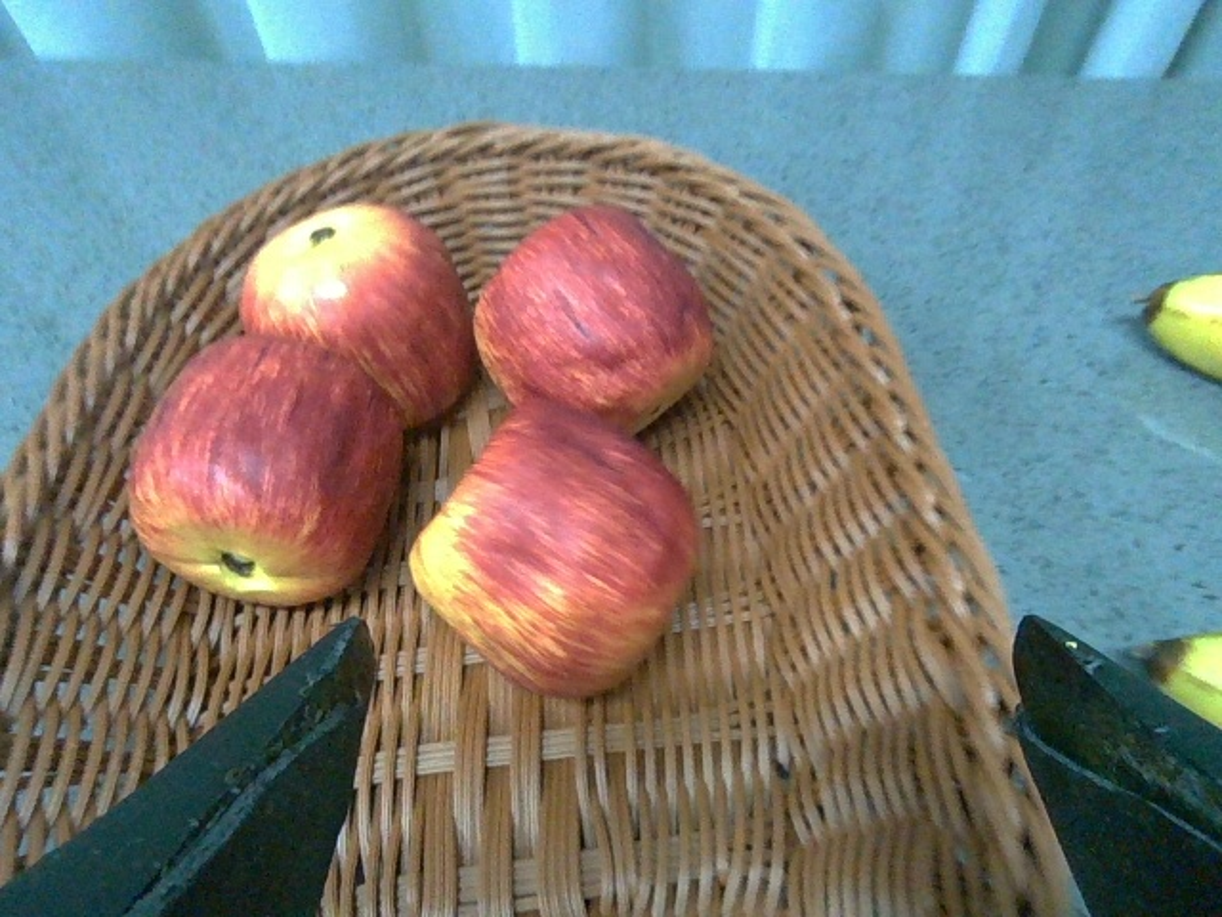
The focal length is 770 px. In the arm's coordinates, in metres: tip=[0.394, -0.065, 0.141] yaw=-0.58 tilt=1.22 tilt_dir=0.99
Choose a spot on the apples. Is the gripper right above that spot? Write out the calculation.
Apples: at (562, 547)
Where the gripper would land: (644, 844)
Offset right in the picture: about -0.020 m
Offset up in the picture: about 0.048 m
Picture right, in the arm's axes = (cos(yaw), sin(yaw)) = (cos(-0.58), sin(-0.58)) = (0.836, -0.548)
Picture up, in the arm's axes = (-sin(yaw), cos(yaw)) = (0.548, 0.836)
Move = offset right * picture right + offset up * picture up = -0.020 * (0.836, -0.548) + 0.048 * (0.548, 0.836) = (0.010, 0.051) m
Target = tip + move = (0.394, -0.065) + (0.010, 0.051) = (0.404, -0.014) m
Distance to move = sqrt(0.010^2 + 0.051^2) = 0.052 m
Lined up (within 0.02 m)? 0.052 >= 0.02, so no
